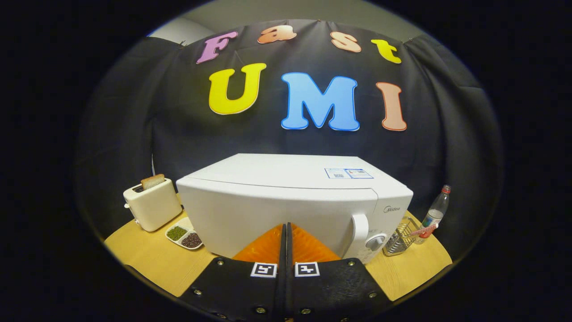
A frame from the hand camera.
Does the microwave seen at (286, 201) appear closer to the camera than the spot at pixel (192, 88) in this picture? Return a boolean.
True
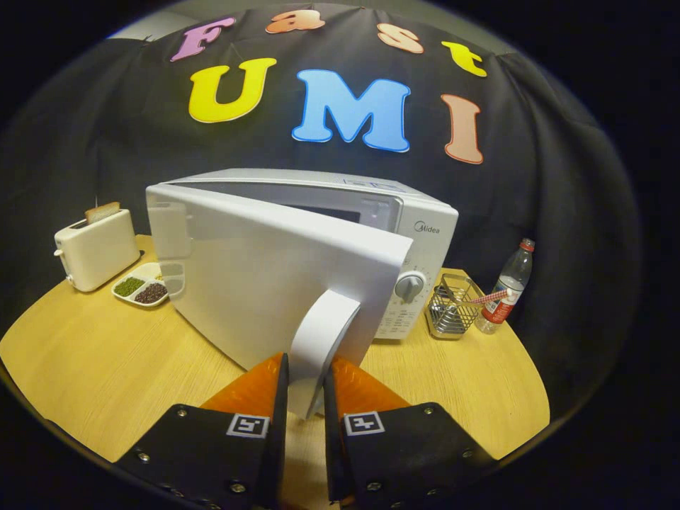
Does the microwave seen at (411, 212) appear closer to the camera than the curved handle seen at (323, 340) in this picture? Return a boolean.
False
